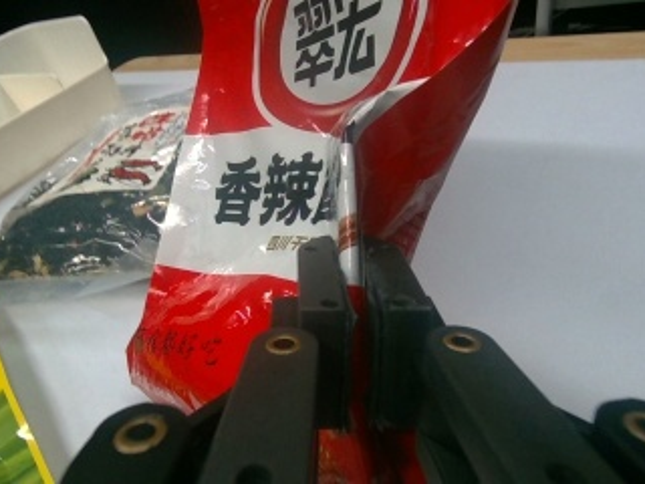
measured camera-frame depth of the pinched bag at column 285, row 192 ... 153 mm
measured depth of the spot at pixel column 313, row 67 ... 148 mm
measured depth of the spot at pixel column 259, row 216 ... 159 mm
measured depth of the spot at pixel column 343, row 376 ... 77 mm
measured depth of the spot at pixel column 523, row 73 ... 315 mm
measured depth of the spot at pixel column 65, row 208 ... 264 mm
